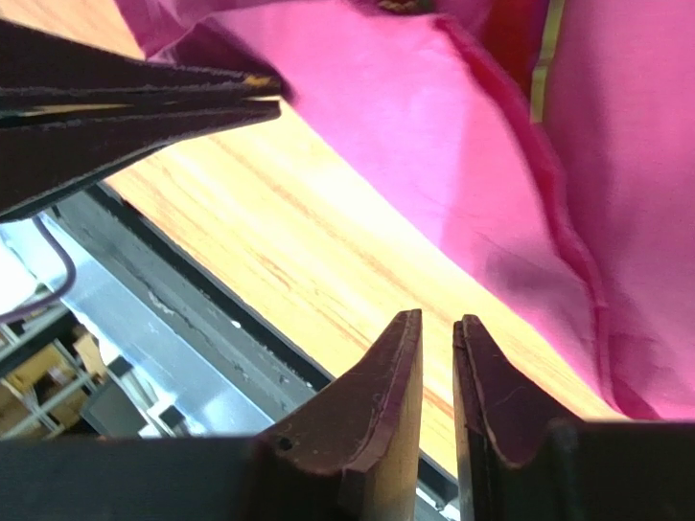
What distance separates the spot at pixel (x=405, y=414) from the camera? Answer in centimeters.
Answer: about 10.0 centimeters
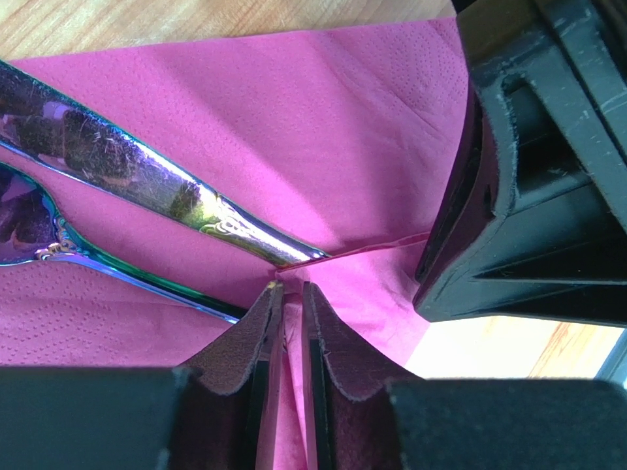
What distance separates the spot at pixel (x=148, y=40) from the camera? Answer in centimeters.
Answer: about 11.8 centimeters
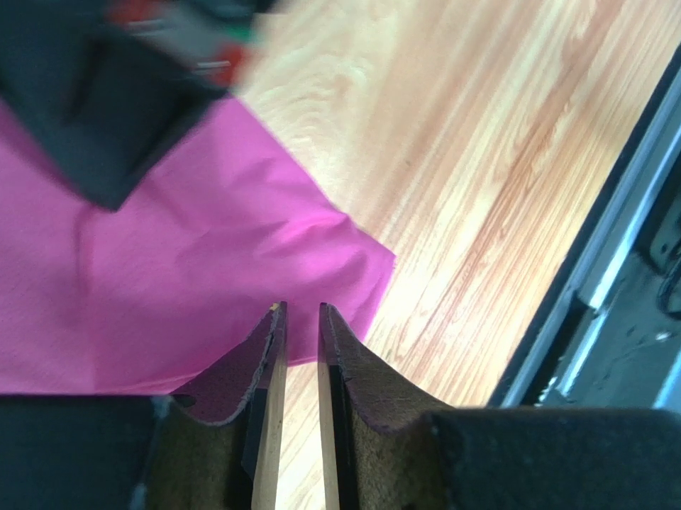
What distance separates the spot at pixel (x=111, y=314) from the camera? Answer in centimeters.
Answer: about 14.9 centimeters
